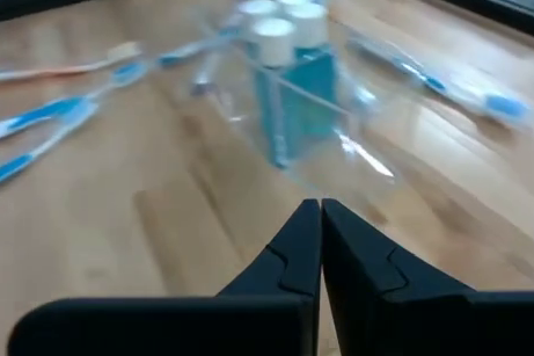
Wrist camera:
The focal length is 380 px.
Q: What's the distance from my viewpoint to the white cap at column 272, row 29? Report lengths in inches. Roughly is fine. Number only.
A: 9
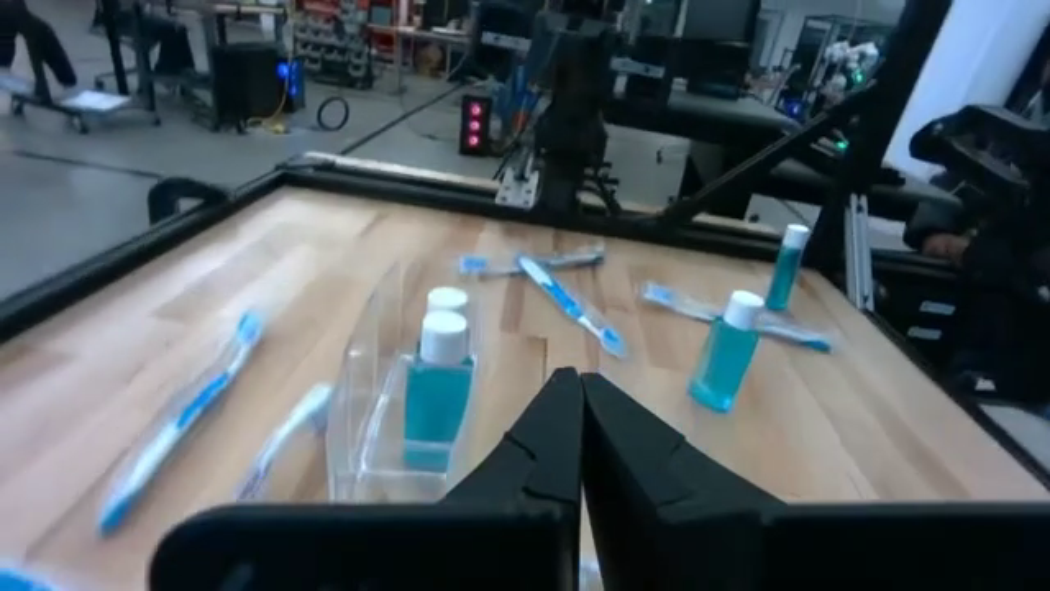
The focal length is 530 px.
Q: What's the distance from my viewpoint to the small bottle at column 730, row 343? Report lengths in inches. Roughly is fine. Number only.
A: 15
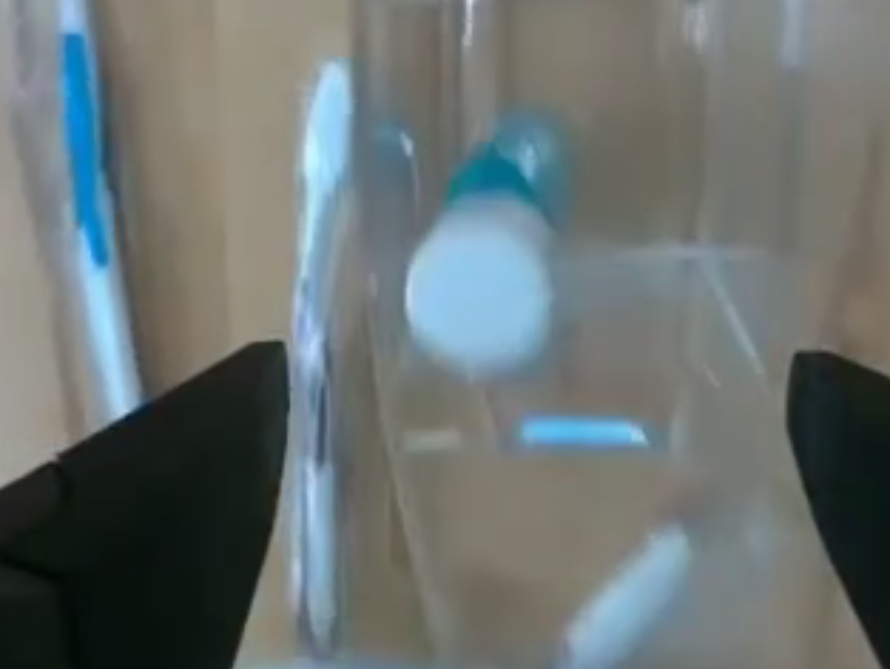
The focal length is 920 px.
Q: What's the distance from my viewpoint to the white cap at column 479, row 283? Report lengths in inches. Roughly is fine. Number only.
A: 6
